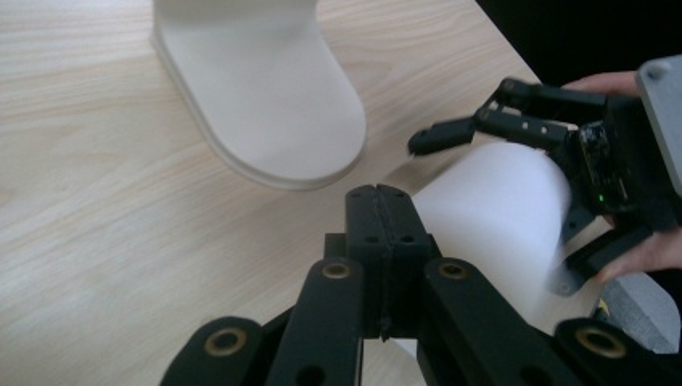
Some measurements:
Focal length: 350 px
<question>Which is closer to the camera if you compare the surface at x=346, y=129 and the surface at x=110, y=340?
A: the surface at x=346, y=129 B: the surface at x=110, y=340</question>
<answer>B: the surface at x=110, y=340</answer>
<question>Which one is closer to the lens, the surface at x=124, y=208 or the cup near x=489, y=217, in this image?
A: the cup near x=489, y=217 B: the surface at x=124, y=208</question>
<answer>A: the cup near x=489, y=217</answer>
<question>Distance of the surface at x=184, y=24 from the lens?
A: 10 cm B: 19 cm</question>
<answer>B: 19 cm</answer>
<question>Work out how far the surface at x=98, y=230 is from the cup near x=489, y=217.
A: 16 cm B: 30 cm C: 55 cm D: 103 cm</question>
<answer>A: 16 cm</answer>
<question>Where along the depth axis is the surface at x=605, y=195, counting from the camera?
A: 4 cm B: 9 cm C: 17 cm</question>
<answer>C: 17 cm</answer>
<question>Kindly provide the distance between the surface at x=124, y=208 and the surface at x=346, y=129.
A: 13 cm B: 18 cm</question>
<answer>A: 13 cm</answer>
